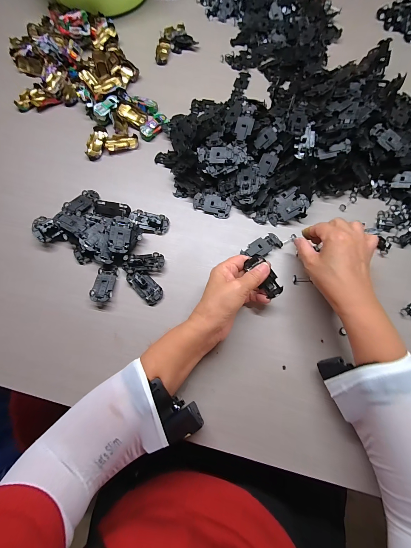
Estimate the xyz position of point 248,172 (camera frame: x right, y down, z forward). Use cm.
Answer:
(7.3, -17.2, 40.7)

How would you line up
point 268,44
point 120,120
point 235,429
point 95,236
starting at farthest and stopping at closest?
point 268,44 → point 120,120 → point 95,236 → point 235,429

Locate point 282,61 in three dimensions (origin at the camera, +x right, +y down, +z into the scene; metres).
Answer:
(0.169, -0.465, 0.525)

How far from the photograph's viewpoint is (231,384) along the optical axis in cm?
32.8

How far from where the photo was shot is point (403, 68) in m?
0.539

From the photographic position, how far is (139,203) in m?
0.420

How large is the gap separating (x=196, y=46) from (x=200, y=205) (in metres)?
0.430

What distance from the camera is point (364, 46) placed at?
0.545m

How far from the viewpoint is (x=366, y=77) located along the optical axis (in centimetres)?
40.7

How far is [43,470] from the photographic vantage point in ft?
0.780

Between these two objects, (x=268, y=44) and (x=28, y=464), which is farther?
(x=268, y=44)

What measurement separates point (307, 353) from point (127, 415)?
9.62 inches

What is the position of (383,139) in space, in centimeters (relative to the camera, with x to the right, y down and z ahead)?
(29.4, -22.3, 39.7)

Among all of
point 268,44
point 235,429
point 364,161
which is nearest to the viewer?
point 235,429

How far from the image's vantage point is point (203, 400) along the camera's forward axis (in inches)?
12.47

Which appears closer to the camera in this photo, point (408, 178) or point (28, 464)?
point (28, 464)

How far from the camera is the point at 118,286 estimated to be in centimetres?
37.2

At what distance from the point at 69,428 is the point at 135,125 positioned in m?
0.508

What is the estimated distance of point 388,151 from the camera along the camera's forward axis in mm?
397

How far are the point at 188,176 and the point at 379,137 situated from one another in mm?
324

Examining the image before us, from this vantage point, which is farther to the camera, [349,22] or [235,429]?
[349,22]

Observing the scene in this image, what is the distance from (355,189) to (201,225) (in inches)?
11.06

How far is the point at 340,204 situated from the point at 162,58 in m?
0.505
